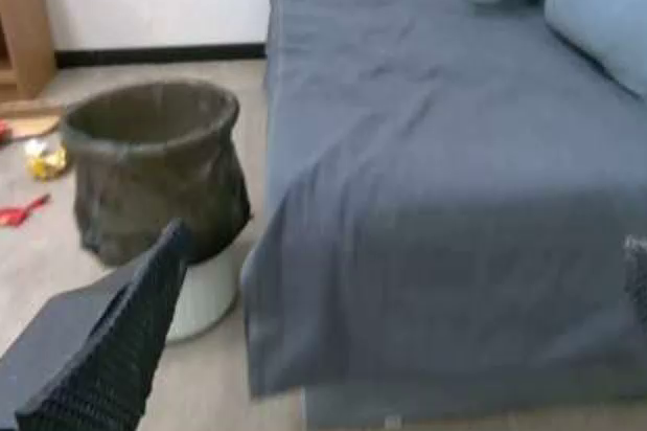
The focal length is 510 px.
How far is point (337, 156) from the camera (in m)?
0.557
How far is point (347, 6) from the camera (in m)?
1.079
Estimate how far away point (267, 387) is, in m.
0.562
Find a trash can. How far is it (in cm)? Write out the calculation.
Location: (158, 185)
Edges: (77, 224), (247, 197)
Apparent span = sqrt((247 - 77)^2 + (224 - 197)^2) = 172 px
Physical span ≈ 24.3 cm
Depth = focal length * physical span / apparent span = 510 * 24.3 / 172 = 72.1 cm
